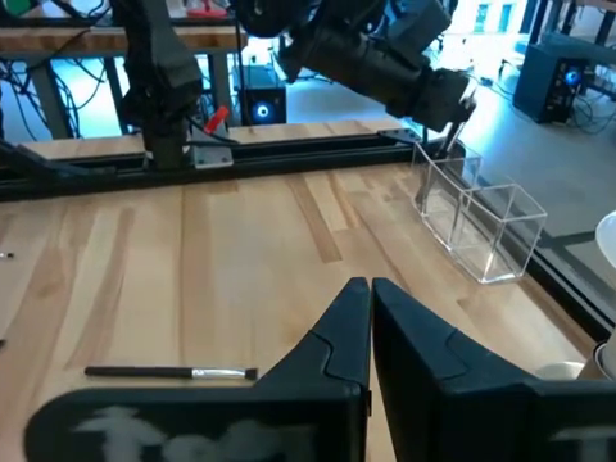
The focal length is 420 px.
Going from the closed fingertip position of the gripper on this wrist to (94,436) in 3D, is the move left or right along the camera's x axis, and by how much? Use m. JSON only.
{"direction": "left", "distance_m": 0.036}

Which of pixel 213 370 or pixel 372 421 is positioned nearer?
pixel 372 421

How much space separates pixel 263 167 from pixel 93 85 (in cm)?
206.5

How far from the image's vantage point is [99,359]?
1.133 ft

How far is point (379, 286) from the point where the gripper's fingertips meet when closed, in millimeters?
11

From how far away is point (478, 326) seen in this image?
36.8 centimetres

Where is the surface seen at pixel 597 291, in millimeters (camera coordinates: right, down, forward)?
(277, 58, 378)

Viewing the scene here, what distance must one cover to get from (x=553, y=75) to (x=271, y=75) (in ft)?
6.617

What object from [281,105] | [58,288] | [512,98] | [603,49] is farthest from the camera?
[512,98]

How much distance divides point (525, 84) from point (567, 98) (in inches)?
12.76

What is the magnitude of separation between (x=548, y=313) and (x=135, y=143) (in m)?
0.605

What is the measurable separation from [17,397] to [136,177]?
0.306 metres

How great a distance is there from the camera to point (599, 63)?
2.714 meters

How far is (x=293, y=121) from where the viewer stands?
2.823m

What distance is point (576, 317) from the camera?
1.214 feet

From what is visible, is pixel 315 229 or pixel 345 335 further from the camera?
pixel 315 229

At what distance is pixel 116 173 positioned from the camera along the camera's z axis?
0.558m

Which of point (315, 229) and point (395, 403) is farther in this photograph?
point (315, 229)

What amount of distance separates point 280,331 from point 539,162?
2611mm

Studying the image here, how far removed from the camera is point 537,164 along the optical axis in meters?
2.441

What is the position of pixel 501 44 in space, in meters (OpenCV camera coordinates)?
(2.027, -1.960, 4.207)

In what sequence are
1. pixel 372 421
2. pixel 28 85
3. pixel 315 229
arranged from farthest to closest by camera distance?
pixel 28 85 > pixel 315 229 > pixel 372 421

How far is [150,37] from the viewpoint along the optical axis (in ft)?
1.549

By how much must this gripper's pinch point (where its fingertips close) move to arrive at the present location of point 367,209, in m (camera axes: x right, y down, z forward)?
(0.058, -0.045, 0.418)

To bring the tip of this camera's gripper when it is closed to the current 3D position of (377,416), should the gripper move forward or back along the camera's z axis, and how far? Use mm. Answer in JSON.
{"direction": "forward", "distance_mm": 193}

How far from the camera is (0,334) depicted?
0.367 meters

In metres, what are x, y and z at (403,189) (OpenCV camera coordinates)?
(0.132, -0.057, 0.566)
